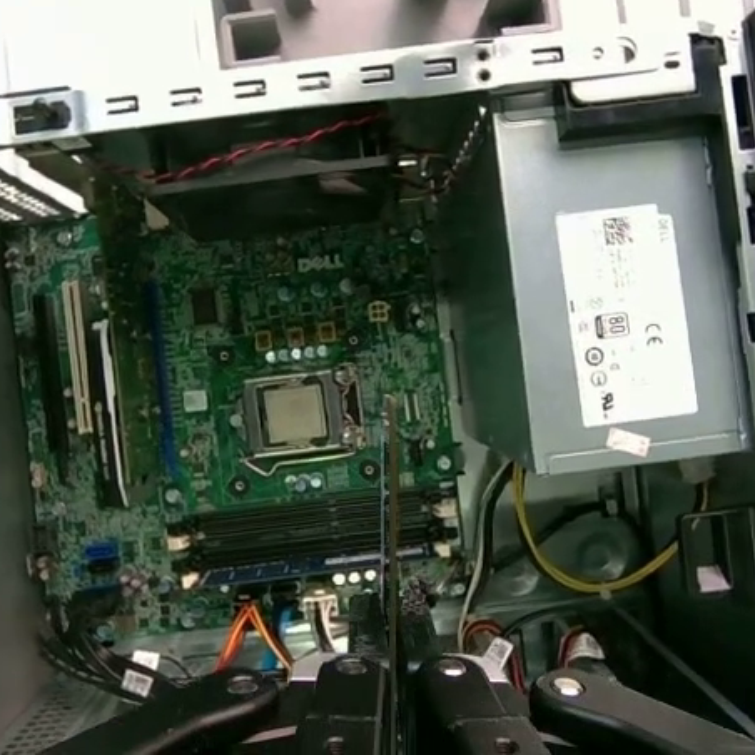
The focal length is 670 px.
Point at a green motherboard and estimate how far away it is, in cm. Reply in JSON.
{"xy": [209, 380], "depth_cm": 38.1}
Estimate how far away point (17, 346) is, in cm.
37.8
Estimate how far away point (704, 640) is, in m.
0.308
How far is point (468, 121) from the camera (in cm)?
26.2
